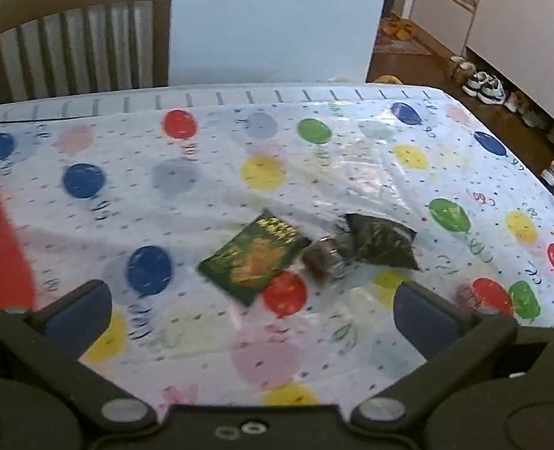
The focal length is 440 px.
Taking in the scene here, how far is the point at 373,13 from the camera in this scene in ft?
3.94

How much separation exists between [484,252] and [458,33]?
8.252 ft

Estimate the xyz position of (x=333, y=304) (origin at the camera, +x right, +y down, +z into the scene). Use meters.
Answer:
(0.044, 0.063, 0.339)

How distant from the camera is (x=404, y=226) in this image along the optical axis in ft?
1.27

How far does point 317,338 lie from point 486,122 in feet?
7.17

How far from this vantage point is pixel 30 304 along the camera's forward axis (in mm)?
286

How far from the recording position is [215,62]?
117.0cm

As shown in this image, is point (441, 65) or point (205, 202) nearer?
point (205, 202)

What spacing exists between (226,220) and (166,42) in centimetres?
73.9

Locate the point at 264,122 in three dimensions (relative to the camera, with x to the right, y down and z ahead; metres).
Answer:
(-0.014, -0.119, 0.496)

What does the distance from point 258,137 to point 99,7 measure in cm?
66.1

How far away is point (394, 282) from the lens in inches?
14.18

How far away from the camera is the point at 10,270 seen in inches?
9.83

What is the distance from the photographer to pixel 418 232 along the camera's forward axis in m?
0.40

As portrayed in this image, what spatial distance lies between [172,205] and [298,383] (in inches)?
7.70

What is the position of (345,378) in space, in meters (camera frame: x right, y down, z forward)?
(0.049, 0.110, 0.296)

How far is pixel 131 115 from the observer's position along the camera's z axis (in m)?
0.47

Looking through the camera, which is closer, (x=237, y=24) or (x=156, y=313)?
(x=156, y=313)

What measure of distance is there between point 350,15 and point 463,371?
1.30m

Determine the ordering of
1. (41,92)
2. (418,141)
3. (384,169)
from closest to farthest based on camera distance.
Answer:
(384,169)
(418,141)
(41,92)

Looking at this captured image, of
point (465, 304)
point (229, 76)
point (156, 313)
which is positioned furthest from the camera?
point (229, 76)

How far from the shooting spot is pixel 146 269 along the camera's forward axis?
0.34m

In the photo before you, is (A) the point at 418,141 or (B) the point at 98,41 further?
(B) the point at 98,41
